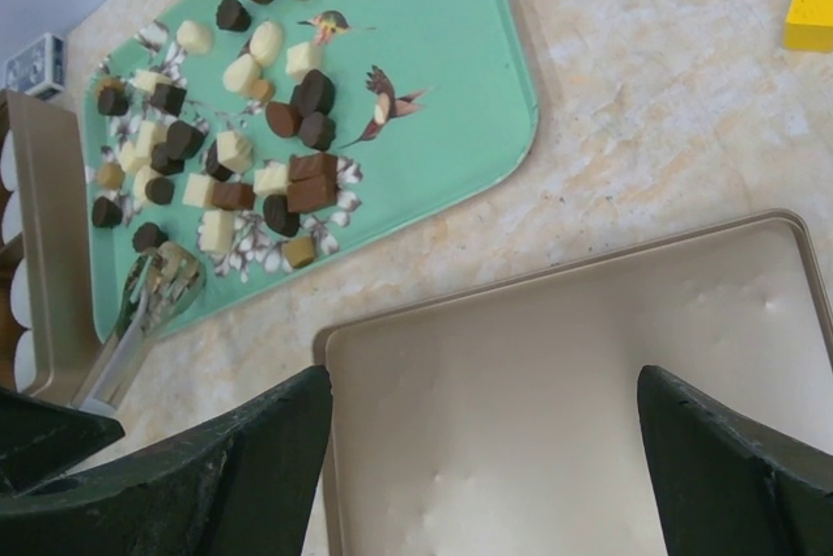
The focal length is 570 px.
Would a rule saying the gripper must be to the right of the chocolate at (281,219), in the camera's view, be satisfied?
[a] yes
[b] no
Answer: [a]
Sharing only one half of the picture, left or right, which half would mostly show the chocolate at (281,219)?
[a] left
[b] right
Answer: [a]
